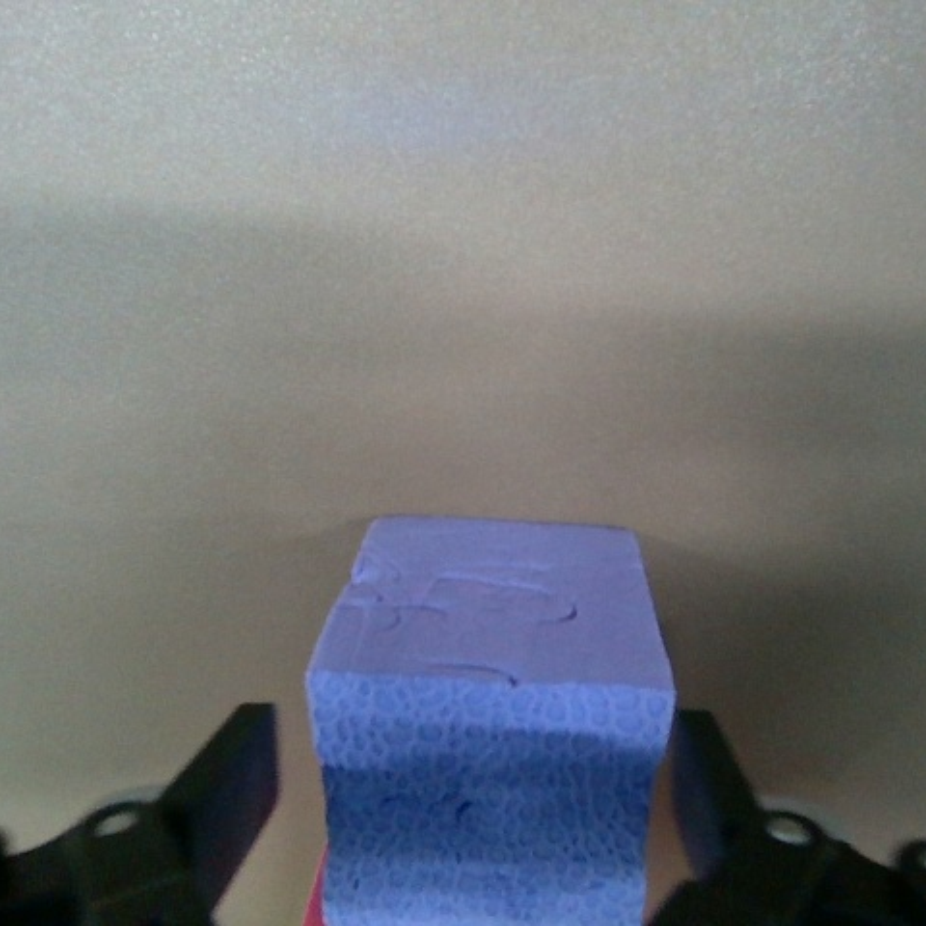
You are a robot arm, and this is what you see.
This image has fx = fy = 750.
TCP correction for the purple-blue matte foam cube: right: 0.6 centimeters and up: 3.2 centimeters
